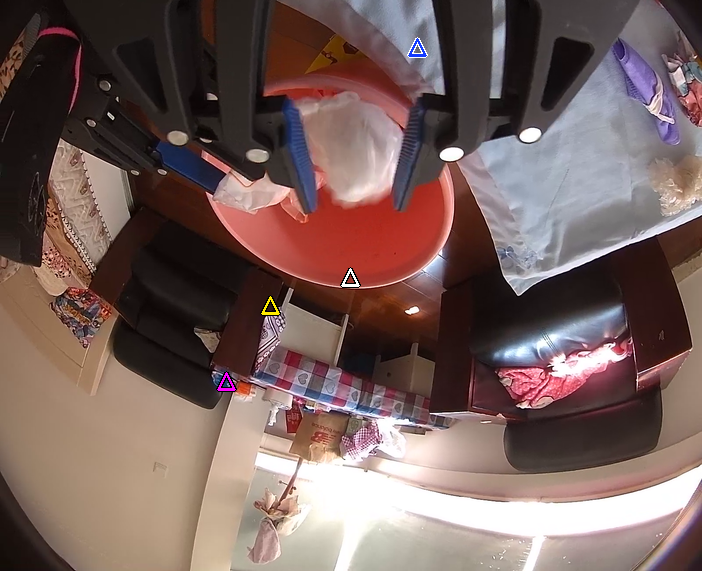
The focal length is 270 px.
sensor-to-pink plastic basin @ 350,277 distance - 0.30 m
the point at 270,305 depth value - 1.24 m
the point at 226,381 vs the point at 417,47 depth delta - 1.19 m
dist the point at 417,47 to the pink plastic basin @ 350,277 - 0.23 m
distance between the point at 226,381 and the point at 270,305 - 0.56 m
